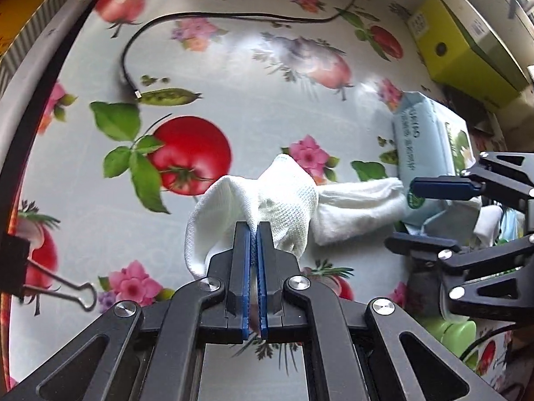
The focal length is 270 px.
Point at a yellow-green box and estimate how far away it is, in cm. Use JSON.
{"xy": [462, 51], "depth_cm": 29.5}
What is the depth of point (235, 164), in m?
0.22
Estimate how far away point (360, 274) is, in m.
0.22
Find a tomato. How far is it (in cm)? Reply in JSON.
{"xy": [193, 156], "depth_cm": 21.4}
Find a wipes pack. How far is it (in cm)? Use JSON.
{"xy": [433, 142], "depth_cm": 22.6}
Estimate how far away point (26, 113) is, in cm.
20.1
